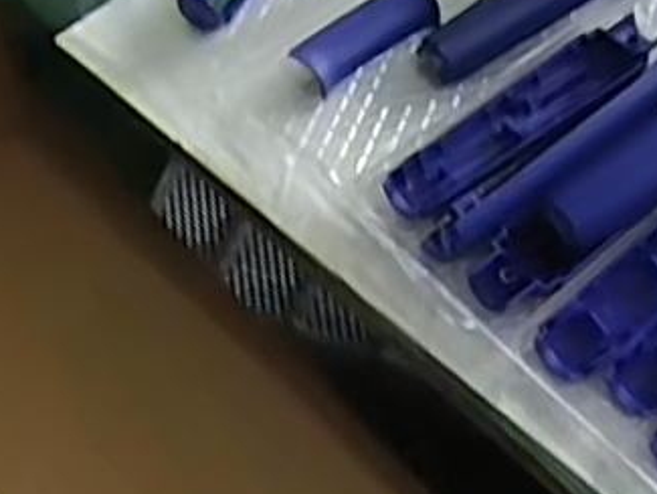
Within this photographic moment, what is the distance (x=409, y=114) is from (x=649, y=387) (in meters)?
0.186

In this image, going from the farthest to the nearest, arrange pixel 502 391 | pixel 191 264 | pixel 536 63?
1. pixel 191 264
2. pixel 536 63
3. pixel 502 391

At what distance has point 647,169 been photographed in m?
0.539

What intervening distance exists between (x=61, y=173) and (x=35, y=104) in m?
0.046

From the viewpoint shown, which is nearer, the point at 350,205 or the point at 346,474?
the point at 350,205

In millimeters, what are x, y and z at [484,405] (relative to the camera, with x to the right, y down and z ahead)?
(69, 70, 513)

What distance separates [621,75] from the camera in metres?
0.581

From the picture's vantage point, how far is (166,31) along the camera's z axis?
62.5 centimetres

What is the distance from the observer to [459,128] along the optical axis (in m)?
0.567

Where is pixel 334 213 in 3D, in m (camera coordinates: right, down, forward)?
(0.003, -0.015, 0.541)

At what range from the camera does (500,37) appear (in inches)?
23.68

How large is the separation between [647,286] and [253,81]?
21.7 centimetres

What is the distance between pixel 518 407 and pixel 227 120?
0.204 meters

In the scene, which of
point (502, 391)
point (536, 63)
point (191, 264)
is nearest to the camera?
point (502, 391)

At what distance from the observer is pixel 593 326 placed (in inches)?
20.12

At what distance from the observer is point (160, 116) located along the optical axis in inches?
23.36

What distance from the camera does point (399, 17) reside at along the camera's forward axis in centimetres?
61.4

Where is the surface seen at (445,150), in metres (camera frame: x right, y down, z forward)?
(0.056, -0.045, 0.561)

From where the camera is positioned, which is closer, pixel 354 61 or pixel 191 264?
pixel 354 61

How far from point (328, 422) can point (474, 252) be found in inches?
6.41

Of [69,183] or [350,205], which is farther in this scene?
[69,183]

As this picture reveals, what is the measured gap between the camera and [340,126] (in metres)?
0.584

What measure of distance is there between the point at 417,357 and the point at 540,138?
4.82 inches
